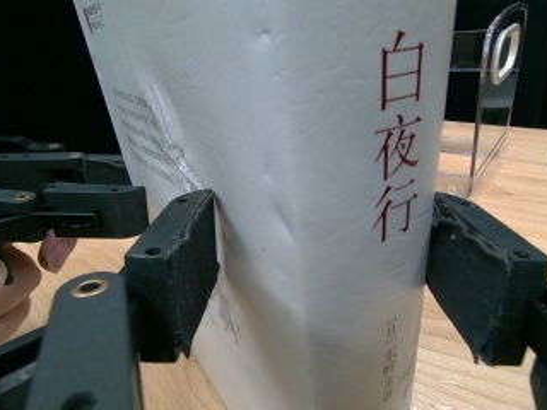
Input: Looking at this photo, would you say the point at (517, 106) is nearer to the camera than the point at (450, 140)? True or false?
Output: False
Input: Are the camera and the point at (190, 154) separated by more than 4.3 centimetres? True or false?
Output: True
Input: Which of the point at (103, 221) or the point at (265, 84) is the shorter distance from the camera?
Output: point at (265, 84)
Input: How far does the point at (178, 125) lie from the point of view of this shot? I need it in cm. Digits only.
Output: 10.7
